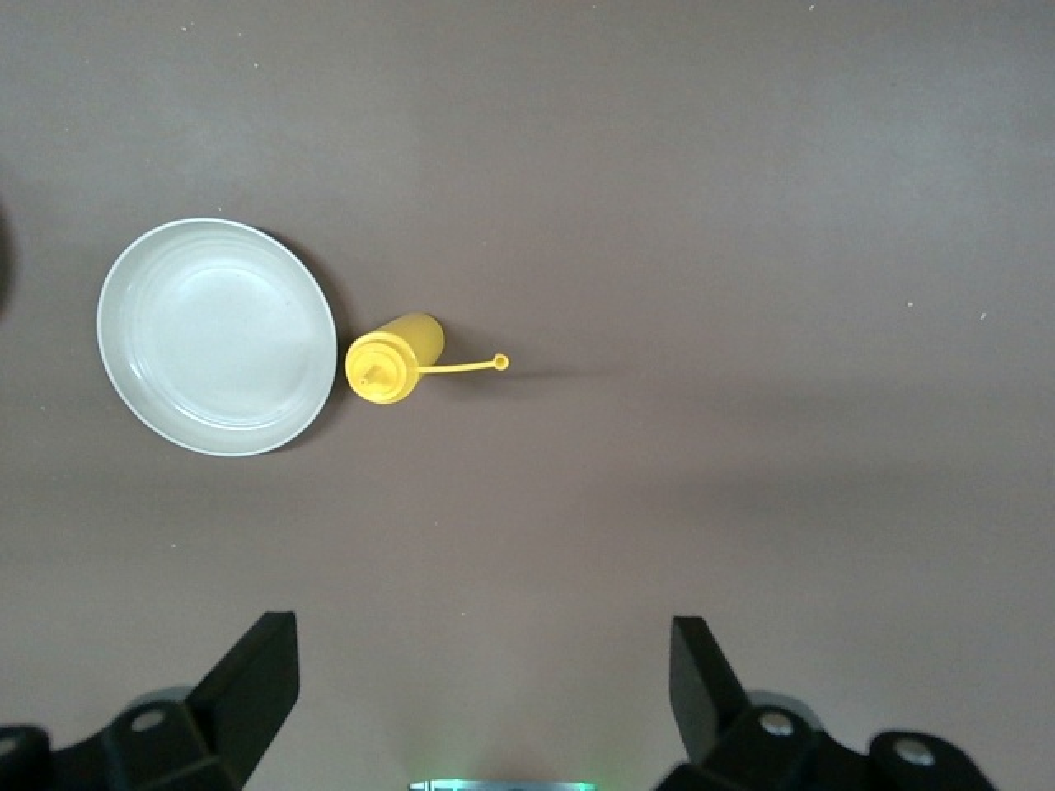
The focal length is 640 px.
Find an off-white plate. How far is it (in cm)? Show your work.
Pixel: (218, 336)
Edges: (128, 249), (306, 426)
Size in the image = √((306 - 128)² + (426 - 249)²) = 251 px
Actual size ≈ 19.7 cm
Depth = focal length × actual size / size in the image = 640 × 19.7 / 251 = 50.2 cm
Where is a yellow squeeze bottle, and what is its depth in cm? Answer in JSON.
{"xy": [386, 363], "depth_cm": 39.9}
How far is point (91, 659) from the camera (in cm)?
62.3
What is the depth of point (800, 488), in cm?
57.6
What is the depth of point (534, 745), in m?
0.646
